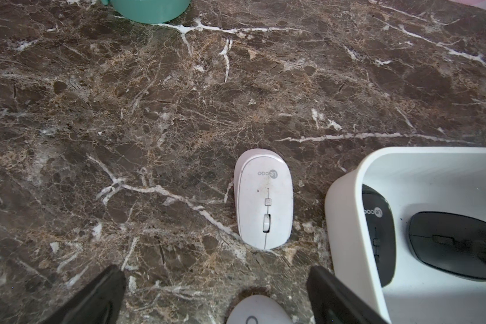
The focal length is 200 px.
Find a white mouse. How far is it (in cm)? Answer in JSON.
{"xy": [264, 195], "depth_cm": 19.0}
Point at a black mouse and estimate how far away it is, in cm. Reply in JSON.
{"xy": [376, 207], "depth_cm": 19.0}
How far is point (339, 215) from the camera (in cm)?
17.9
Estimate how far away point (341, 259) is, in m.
0.18
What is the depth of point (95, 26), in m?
0.27
